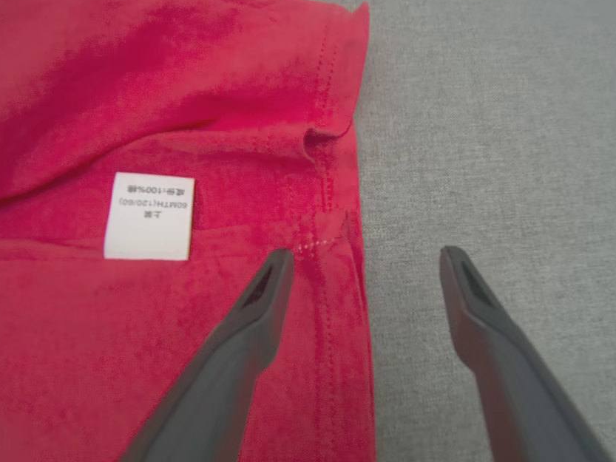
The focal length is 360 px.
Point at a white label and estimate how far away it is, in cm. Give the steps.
Pixel: (150, 205)
Endpoints: (145, 259), (152, 175)
Size in the image = √((152 − 145)² + (259 − 175)²) = 84 px
Physical size ≈ 3.0 cm
Distance from the camera = focal length × physical size ÷ size in the image = 360 × 3.0 ÷ 84 = 12.9 cm
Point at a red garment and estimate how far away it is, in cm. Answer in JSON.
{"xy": [97, 69], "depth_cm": 12.6}
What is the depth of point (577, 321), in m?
0.14
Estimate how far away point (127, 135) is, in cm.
12.9
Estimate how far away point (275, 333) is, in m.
0.09
